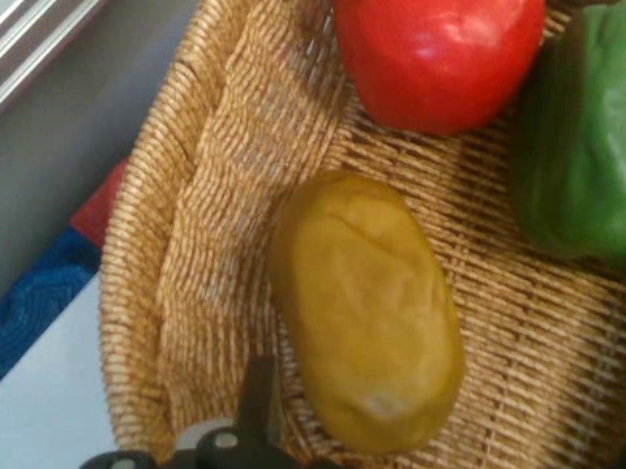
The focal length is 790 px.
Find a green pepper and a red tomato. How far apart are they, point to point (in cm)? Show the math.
Green pepper: pixel (625, 136), depth: about 22.8 cm
Red tomato: pixel (438, 22), depth: about 24.4 cm
Difference across the image: about 6.3 cm
Depth difference = 24.4 - 22.8 = 1.6 cm
Total distance = sqrt(difference across the image^2 + depth difference^2) = sqrt(6.3^2 + 1.6^2) = 6.5 cm
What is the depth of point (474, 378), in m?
0.28
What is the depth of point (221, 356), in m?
0.27
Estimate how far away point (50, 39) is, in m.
0.43
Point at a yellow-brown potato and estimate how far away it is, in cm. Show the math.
Pixel: (365, 310)
Edge pixels: (323, 172), (412, 450)
Apparent span = sqrt((412 - 323)^2 + (450 - 172)^2) = 292 px
Physical span: about 9.0 cm
Depth = focal length * physical span / apparent span = 790 * 9.0 / 292 = 24.3 cm
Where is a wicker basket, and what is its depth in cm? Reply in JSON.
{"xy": [201, 227], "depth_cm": 26.3}
